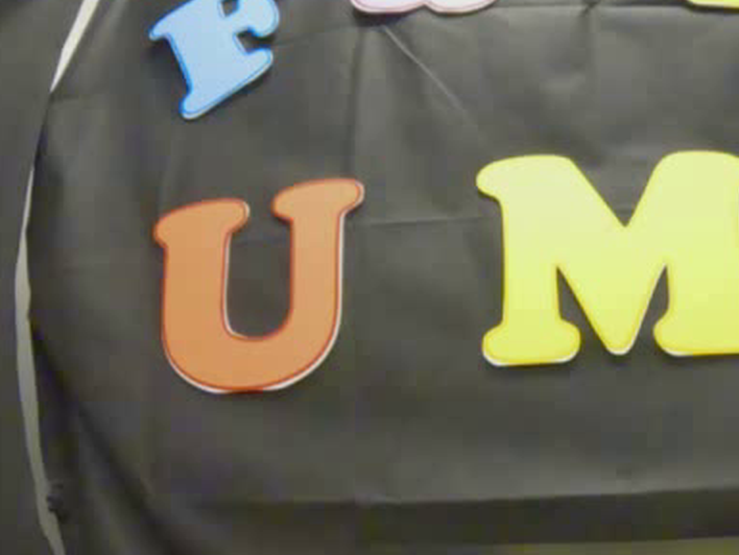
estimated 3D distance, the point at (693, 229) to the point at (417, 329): 35.4 cm
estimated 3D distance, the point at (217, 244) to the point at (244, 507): 39.3 cm
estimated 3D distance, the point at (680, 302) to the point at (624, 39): 45.6 cm
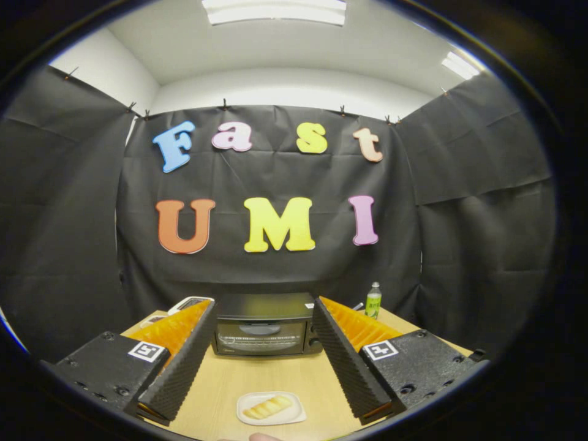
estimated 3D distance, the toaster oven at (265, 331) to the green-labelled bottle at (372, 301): 45.2 cm
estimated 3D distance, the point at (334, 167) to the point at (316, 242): 50.3 cm
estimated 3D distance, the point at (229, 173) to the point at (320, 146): 56.6 cm
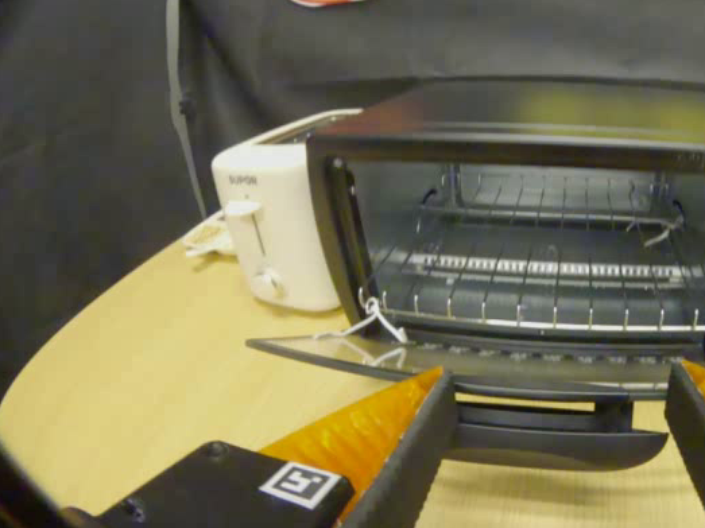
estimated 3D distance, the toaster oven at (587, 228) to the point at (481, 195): 12.1 cm
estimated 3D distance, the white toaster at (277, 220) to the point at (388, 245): 9.4 cm
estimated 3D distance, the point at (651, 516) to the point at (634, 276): 21.4 cm
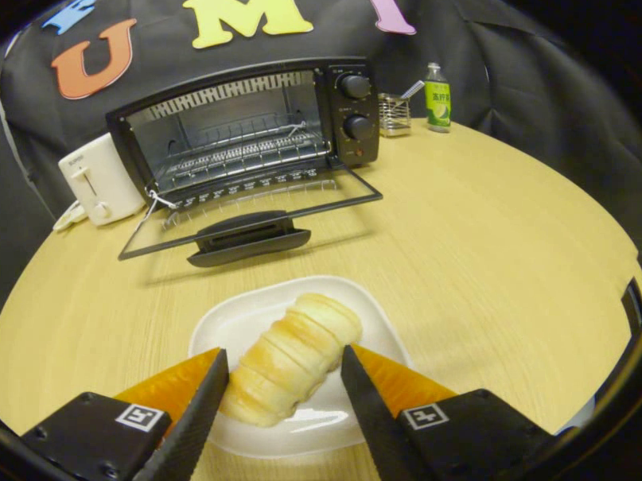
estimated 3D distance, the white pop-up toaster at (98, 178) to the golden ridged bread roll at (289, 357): 37.6 cm
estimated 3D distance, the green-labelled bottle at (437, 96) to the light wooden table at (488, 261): 45.7 cm
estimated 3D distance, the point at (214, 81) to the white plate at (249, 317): 27.9 cm
